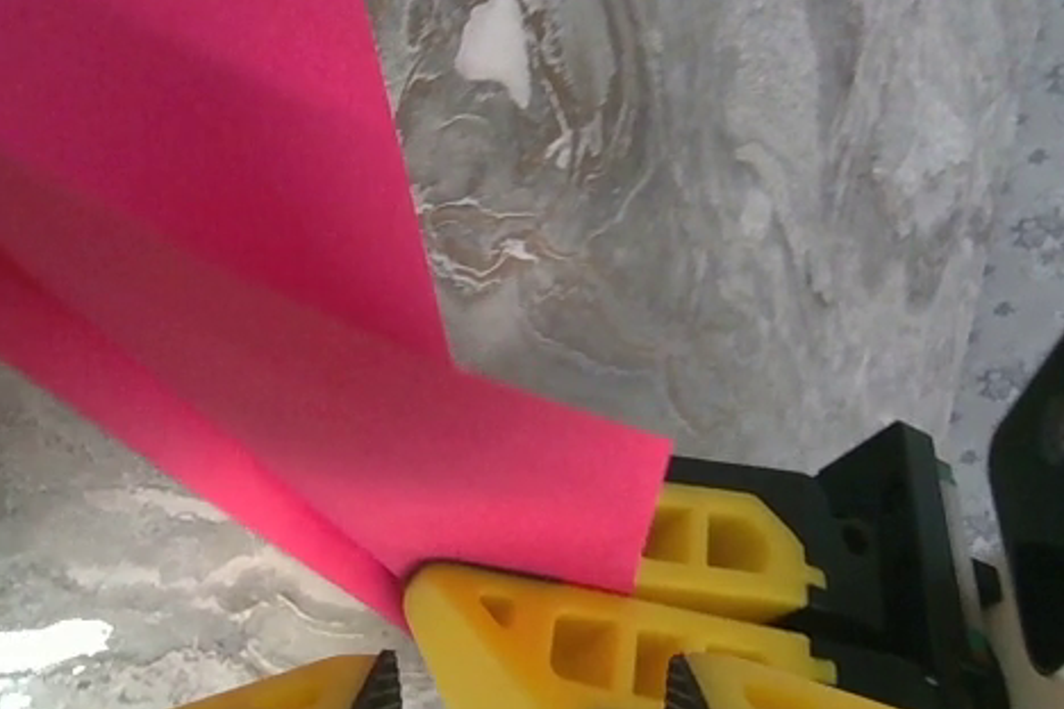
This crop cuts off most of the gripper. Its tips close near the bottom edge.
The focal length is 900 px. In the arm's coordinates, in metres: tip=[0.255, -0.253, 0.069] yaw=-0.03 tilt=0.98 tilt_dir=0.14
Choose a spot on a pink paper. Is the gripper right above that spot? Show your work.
Pink paper: pixel (112, 92)
Going straight down, the gripper lands at: (197, 553)
Error right in the picture: about -0.005 m
Error up in the picture: about 0.062 m
Picture right, in the arm's axes = (cos(yaw), sin(yaw)) = (cos(-0.03), sin(-0.03)) = (1.000, -0.030)
Picture up, in the arm's axes = (-sin(yaw), cos(yaw)) = (0.030, 1.000)
Move = error right * picture right + error up * picture up = -0.005 * (1.000, -0.030) + 0.062 * (0.030, 1.000) = (-0.003, 0.062) m
Target = tip + move = (0.255, -0.253) + (-0.003, 0.062) = (0.252, -0.191) m
Distance to move = sqrt((-0.003)^2 + 0.062^2) = 0.062 m
Lined up (within 0.02 m)? 0.062 >= 0.02, so no
